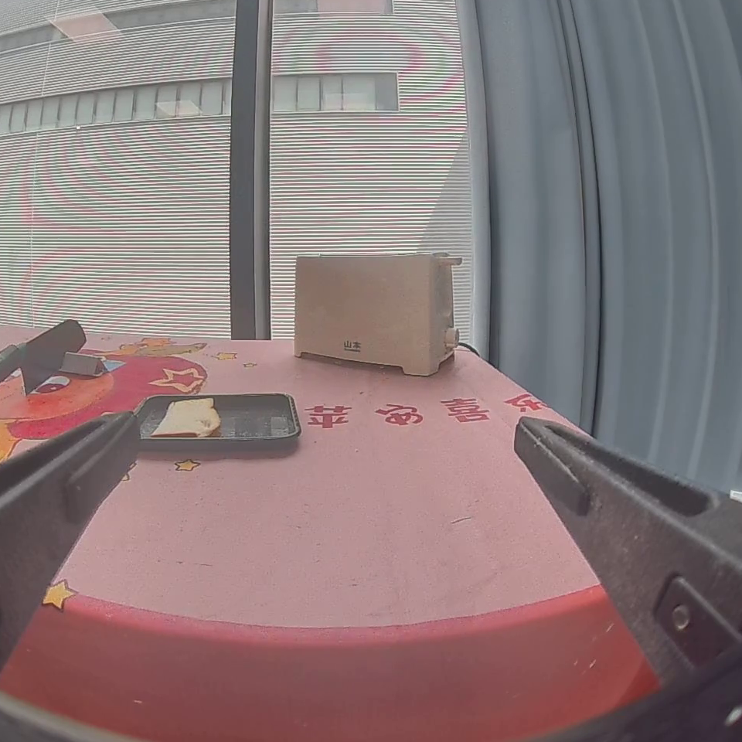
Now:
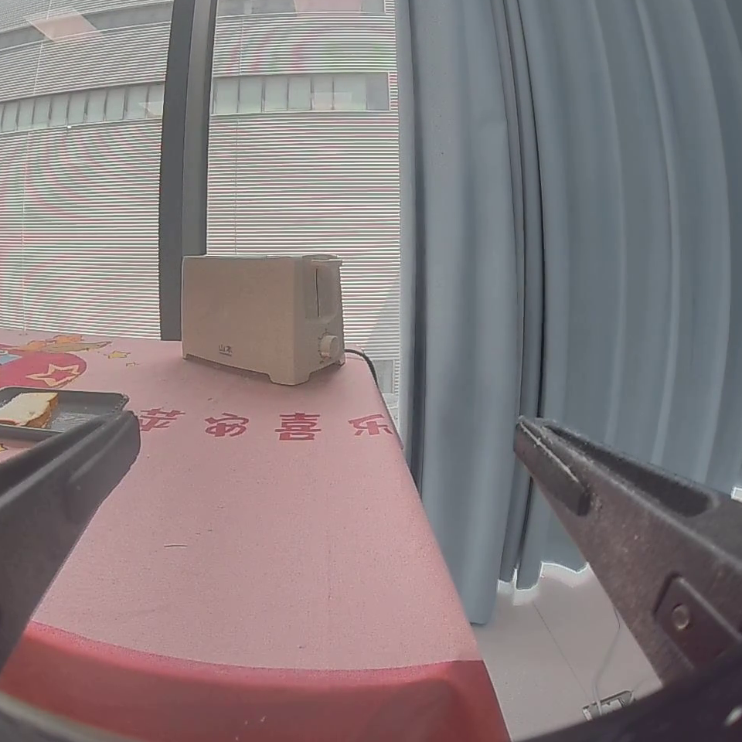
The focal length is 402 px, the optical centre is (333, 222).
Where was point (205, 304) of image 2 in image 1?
[324, 301]
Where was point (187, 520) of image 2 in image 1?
[466, 488]
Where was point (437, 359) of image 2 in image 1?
[511, 351]
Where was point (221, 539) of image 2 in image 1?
[509, 495]
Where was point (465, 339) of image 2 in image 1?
[536, 333]
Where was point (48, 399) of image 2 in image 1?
[208, 406]
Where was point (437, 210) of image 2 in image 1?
[511, 217]
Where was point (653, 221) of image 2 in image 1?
[691, 231]
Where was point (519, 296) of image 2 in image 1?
[582, 294]
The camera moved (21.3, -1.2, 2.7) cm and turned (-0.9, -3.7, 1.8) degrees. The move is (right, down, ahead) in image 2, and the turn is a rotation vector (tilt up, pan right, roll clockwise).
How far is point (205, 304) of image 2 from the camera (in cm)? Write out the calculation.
Same point in image 1: (324, 301)
Lens distortion: small
Without the rotation = (324, 301) rotated by (0.9, 3.7, -1.8) degrees = (352, 294)
Parallax in x = 352 - 205 = 147 px
Pixels from centre = 352 - 333 = 19 px
Depth = (focal length × move right - pixels from centre × move ahead) / parallax = (402 × 21.3 - 19 × 2.7) / 147 = (8562.6 - 51.3) / 147 = 8511.3 / 147 = 57.9 cm
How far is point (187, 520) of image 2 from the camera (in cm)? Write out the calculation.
Same point in image 1: (466, 488)
Lens distortion: too large to triangulate
Estimated depth ≈ 21.7 cm
